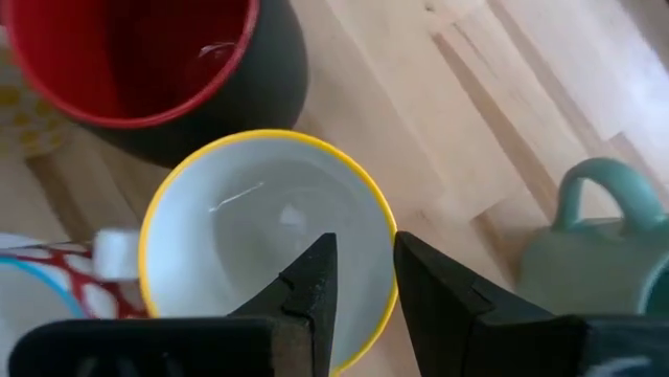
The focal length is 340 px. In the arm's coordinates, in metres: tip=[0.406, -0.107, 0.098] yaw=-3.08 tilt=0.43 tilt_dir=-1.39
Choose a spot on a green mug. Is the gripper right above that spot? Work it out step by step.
Green mug: at (596, 261)
Spot straight below the gripper: (367, 229)
Offset right in the picture ≈ 0.096 m
Offset up in the picture ≈ -0.009 m
Picture right, in the arm's axes = (cos(yaw), sin(yaw)) = (cos(-3.08), sin(-3.08)) = (-0.998, -0.062)
Picture up, in the arm's axes = (-sin(yaw), cos(yaw)) = (0.062, -0.998)
Move = offset right × picture right + offset up × picture up = 0.096 × (-0.998, -0.062) + (-0.009) × (0.062, -0.998) = (-0.096, 0.003) m
New position = tip + move = (0.406, -0.107) + (-0.096, 0.003) = (0.310, -0.104) m
Distance to move = √((-0.096)² + 0.003²) = 0.096 m
Lined up (within 0.02 m)? 0.096 ≥ 0.02, so no
